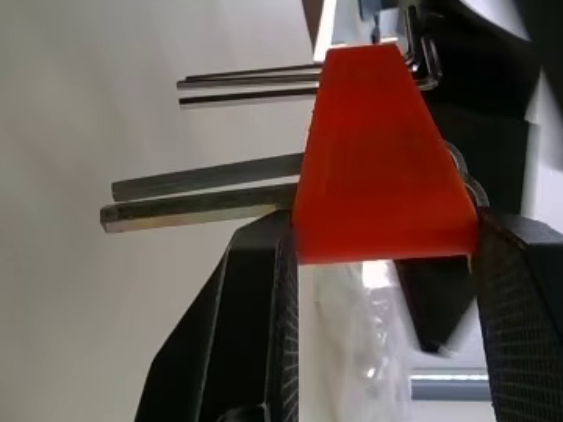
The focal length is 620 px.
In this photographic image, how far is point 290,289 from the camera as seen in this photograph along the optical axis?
0.272 feet

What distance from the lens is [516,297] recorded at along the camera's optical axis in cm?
7.5

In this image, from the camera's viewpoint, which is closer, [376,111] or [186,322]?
[186,322]

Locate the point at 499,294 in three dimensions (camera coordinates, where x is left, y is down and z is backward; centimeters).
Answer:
(-2.9, 1.1, -8.2)

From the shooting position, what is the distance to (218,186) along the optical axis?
0.368ft

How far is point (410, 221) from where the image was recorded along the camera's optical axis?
0.093 meters

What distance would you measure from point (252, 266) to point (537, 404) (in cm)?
3.7

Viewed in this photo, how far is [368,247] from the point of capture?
9.4cm

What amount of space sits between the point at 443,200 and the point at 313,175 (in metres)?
0.021

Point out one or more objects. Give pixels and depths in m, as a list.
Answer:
- holder (380, 169): 0.103 m

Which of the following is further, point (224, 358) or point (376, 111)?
point (376, 111)

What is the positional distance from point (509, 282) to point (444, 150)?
34 mm

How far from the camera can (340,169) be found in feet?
0.339

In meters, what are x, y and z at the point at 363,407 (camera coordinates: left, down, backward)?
(-0.079, 0.189, -0.594)

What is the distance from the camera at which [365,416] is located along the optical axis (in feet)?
1.960

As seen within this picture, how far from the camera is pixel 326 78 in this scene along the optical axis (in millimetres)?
127

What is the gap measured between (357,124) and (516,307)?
0.049m
